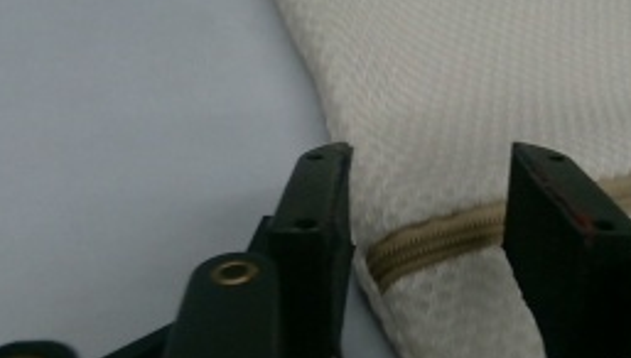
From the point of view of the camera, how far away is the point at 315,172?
0.091 metres

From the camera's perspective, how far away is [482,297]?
11.3cm

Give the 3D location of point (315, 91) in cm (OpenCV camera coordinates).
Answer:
(0.0, -2.6, 16.0)

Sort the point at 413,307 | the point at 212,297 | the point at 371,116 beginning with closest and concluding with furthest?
the point at 212,297 → the point at 413,307 → the point at 371,116

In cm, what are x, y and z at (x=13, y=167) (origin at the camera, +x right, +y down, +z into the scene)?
(-7.3, -0.3, 13.8)

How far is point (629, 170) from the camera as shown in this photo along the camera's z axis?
5.85 inches

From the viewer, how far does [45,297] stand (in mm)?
126

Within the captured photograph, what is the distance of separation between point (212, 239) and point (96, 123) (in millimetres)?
44

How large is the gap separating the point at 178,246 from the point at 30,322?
0.110 feet

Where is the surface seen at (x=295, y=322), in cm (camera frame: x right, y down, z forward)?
(-0.2, 2.0, 7.6)

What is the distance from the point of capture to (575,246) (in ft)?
0.238

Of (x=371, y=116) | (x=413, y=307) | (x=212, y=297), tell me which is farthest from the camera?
(x=371, y=116)

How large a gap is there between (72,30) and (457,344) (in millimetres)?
134

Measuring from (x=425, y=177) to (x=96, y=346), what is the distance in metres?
0.086

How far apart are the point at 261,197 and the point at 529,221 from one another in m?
0.073

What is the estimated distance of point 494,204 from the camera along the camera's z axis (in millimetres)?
131

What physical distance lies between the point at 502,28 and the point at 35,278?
15.6 cm

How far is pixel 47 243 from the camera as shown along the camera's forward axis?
5.16 inches

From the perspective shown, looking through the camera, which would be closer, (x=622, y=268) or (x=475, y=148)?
(x=622, y=268)

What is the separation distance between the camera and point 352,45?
16.8 centimetres

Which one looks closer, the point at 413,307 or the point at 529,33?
the point at 413,307

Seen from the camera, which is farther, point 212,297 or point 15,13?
point 15,13

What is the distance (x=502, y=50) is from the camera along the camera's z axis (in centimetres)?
17.3
